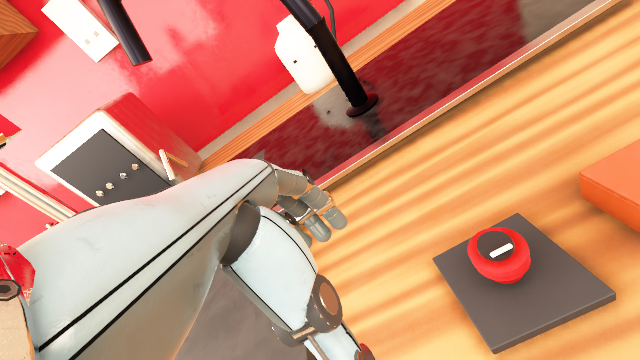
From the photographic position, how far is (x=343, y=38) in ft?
5.07

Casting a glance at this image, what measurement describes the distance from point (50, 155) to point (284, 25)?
1.07 meters

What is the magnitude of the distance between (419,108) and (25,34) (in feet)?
5.72

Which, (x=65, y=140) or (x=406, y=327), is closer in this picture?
(x=406, y=327)

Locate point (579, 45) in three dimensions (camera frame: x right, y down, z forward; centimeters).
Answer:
(47.8, -24.8, 52.2)

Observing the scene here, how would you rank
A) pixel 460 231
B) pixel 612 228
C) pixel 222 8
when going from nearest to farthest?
pixel 612 228 → pixel 460 231 → pixel 222 8

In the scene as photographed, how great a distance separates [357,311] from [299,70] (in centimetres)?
105.5

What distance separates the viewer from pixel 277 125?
1.23 m

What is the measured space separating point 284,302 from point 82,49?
187.0 centimetres

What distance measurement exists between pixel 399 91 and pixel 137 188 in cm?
114.3

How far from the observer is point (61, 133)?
1.58 m

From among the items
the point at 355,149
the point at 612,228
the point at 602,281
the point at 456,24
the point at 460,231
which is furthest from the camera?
the point at 456,24

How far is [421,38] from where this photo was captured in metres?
0.94

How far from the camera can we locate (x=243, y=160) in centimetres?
14.2

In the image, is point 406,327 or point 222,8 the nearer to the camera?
point 406,327

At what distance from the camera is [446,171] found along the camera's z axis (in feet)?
1.60

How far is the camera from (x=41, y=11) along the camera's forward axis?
4.279ft

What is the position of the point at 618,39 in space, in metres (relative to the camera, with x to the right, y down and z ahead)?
(0.504, -0.237, 0.479)

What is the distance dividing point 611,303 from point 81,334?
15.04 inches

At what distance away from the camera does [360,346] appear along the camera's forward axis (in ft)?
0.41

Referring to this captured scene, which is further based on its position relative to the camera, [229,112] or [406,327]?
[229,112]

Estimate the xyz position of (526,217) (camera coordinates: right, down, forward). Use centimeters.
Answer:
(26.0, 4.7, 35.6)

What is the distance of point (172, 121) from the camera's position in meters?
1.64
